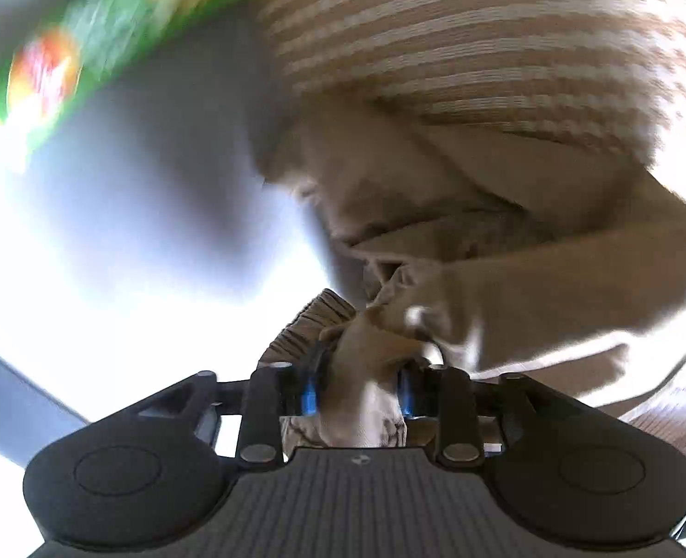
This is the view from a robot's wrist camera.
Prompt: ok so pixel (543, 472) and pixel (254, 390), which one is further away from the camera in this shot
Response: Pixel (254, 390).

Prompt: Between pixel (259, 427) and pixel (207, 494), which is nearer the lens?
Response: Pixel (207, 494).

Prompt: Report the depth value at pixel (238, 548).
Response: About 3.6cm.

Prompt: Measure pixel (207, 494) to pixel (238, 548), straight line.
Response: About 1.1cm.

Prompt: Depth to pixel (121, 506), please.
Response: About 3.8cm.

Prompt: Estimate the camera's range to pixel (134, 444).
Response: About 5.3cm.

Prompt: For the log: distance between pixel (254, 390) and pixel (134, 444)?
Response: About 3.6cm.

